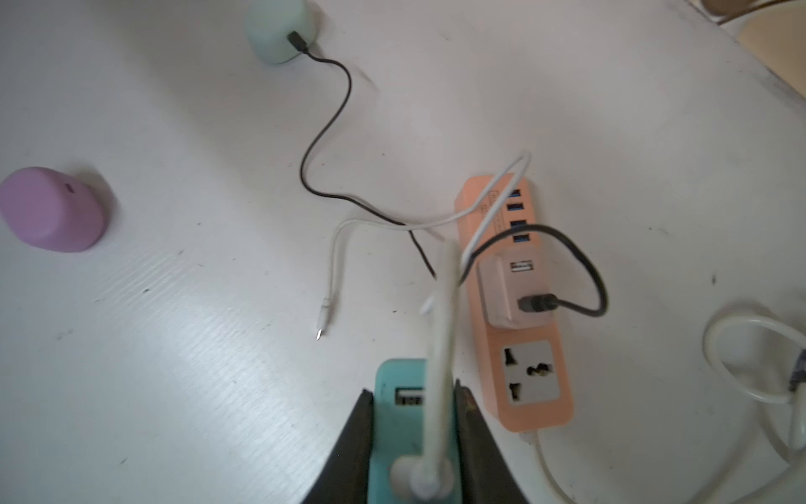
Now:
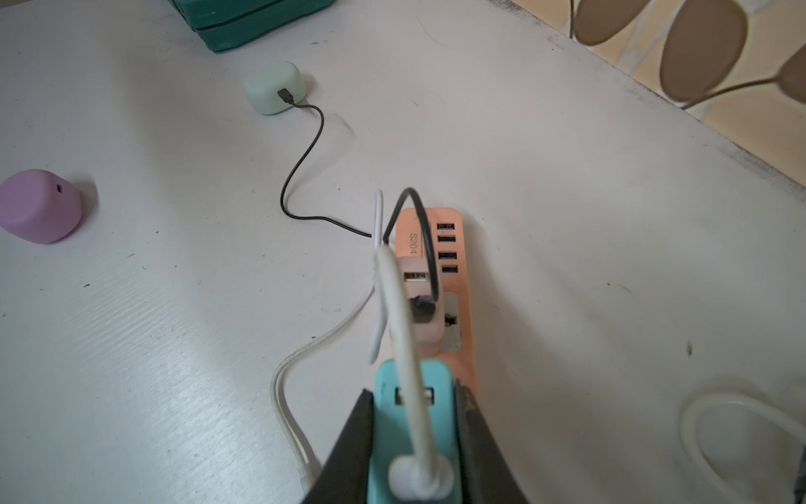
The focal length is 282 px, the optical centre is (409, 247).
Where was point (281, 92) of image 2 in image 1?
[291, 37]
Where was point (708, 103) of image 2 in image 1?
[746, 18]
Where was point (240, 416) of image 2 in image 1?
[343, 388]
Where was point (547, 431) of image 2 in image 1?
[603, 361]
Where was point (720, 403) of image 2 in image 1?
[737, 321]
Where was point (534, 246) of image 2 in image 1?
[582, 197]
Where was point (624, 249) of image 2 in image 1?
[662, 192]
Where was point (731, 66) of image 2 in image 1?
out of view
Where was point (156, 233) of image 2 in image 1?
[198, 225]
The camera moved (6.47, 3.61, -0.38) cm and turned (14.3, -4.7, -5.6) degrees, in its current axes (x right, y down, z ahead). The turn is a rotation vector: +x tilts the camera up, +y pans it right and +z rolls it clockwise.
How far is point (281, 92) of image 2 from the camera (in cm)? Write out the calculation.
Same point in image 1: (291, 37)
Lens distortion: small, but non-square pixels can throw off triangulation
Estimated depth ≈ 28.3 cm
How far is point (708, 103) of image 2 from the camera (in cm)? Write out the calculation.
Same point in image 1: (746, 18)
Lens distortion: small, but non-square pixels can throw off triangulation
Estimated depth ≈ 30.3 cm
